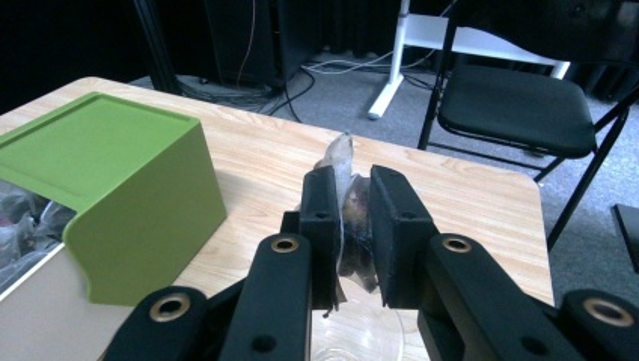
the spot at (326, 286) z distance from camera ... 8.1 centimetres
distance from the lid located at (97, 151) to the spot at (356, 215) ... 25.2 centimetres
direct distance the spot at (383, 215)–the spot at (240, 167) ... 37.0 centimetres
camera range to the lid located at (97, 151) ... 25.9 centimetres
